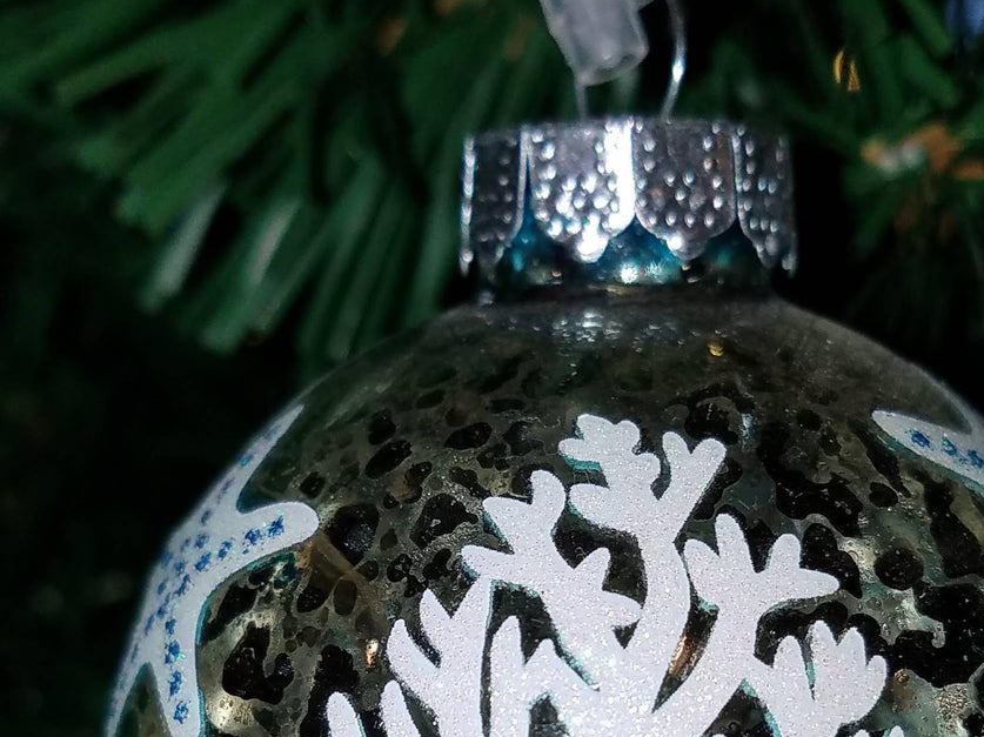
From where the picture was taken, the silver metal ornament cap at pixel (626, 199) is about 16.7 centimetres away.
